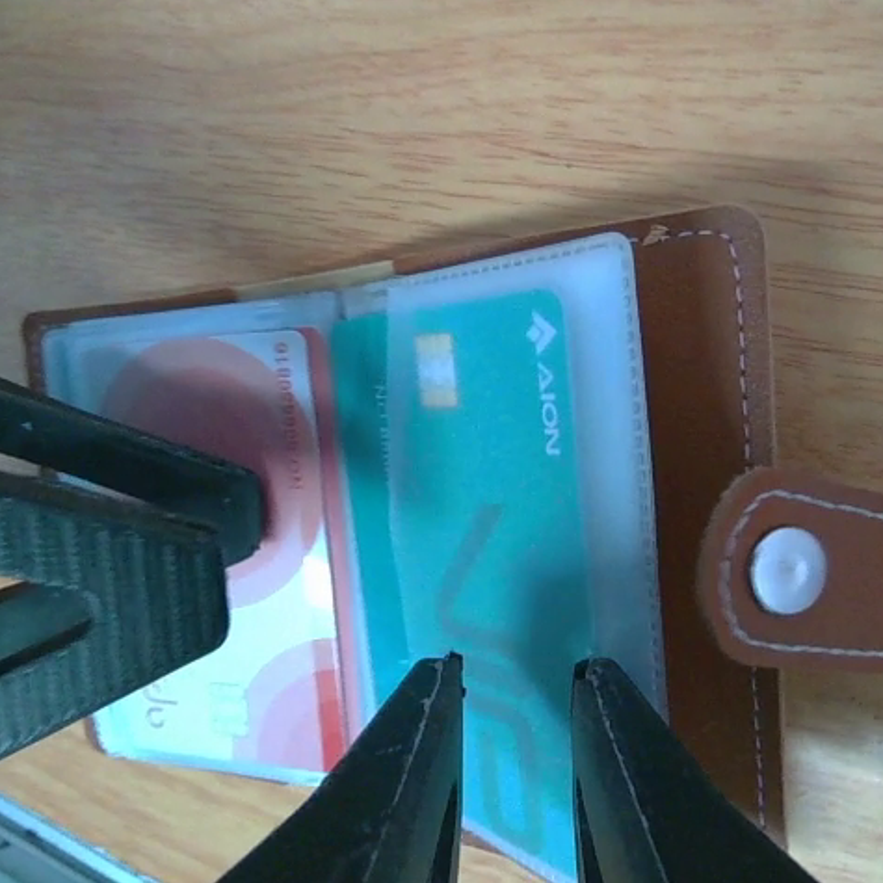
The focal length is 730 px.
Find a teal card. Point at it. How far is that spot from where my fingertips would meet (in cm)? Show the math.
Where the fingertips would meet: pixel (516, 698), depth ≈ 9.5 cm
Teal card: pixel (452, 393), depth ≈ 10.5 cm
Ahead = object depth - fingertip depth = 10.5 - 9.5 = 1.0 cm
Right of the fingertips ≈ -0.9 cm
Down from the fingertips ≈ -4.0 cm
Distance = √(ahead² + right² + down²) = √(1.0² + (-0.9)² + (-4.0)²) = 4.2 cm
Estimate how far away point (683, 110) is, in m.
0.109
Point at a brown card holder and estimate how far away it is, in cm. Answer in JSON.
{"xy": [699, 259], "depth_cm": 8.9}
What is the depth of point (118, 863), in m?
0.188
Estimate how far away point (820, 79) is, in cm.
10.1
